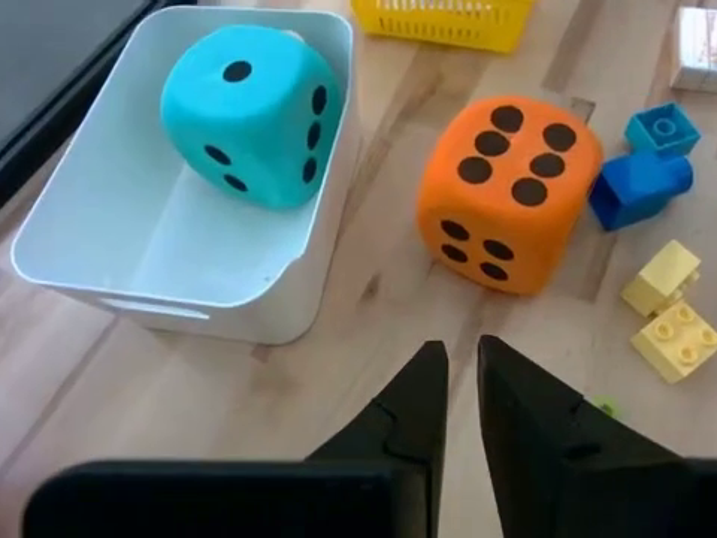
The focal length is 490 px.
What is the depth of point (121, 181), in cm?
29.6
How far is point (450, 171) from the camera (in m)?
0.23
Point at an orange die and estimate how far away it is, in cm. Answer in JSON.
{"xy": [510, 196], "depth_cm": 22.4}
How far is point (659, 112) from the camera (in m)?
0.32
